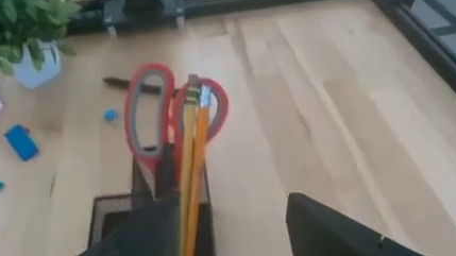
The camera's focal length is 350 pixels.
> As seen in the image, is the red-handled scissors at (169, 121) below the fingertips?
No
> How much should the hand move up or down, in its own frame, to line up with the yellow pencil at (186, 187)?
Down 5.2 cm
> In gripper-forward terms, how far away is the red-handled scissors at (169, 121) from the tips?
About 15.3 cm
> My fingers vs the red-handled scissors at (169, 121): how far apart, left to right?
Left 3.5 cm
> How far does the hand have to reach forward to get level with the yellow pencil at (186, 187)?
About 13.2 cm
